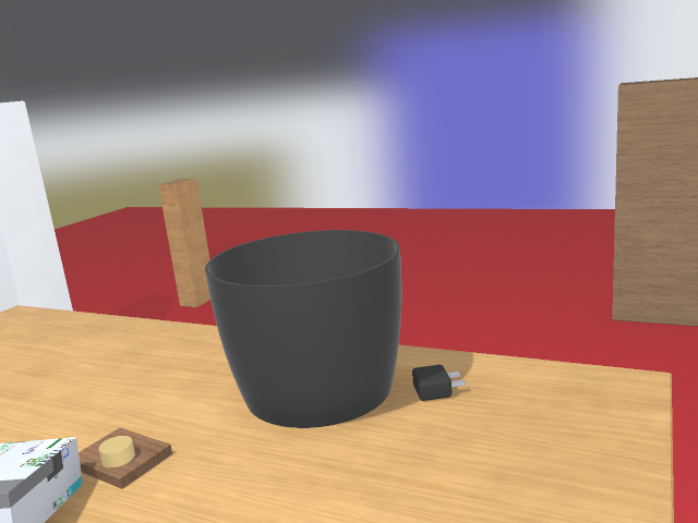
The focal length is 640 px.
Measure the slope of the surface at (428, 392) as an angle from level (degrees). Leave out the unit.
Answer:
88
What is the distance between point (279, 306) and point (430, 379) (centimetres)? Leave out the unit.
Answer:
21
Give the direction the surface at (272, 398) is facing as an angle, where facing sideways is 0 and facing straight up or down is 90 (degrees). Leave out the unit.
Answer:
12
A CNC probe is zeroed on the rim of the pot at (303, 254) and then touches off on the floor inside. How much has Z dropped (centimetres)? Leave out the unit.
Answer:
17
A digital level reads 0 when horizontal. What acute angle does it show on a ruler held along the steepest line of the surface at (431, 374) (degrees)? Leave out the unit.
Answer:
1
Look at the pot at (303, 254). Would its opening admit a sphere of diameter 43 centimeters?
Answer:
No
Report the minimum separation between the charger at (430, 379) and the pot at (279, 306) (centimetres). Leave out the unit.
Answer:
2
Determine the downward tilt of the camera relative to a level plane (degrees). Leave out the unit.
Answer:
16
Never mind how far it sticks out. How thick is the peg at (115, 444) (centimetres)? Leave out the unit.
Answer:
3
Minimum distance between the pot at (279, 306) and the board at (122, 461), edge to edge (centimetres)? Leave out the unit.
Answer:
10
